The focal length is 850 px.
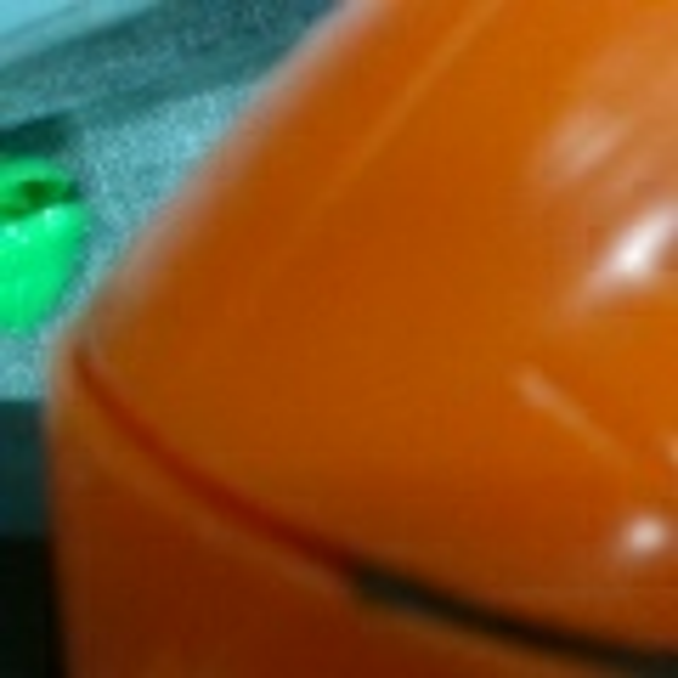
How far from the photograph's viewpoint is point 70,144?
0.566 ft

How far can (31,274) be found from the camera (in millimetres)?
161

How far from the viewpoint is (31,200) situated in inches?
6.25

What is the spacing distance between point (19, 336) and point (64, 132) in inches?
1.78

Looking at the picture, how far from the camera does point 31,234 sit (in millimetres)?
160

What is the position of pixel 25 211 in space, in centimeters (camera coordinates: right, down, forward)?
(-6.3, -2.8, 15.9)

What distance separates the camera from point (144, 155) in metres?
0.177

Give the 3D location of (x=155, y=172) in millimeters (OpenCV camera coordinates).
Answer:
(-44, -40, 178)

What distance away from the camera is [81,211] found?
162 mm

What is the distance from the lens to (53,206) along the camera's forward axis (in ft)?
0.522

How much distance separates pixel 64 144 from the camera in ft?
0.566

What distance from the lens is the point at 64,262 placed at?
164 mm

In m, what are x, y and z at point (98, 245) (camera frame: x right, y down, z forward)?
(-0.056, -0.025, 0.179)
